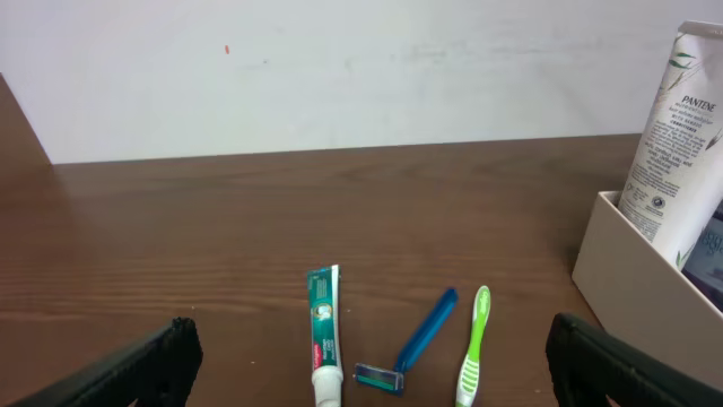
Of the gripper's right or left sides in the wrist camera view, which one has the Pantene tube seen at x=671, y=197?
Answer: right
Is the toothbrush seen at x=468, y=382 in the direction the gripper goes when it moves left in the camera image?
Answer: no
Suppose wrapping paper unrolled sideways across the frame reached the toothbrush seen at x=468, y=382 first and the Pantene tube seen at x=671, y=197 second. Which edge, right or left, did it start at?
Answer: left
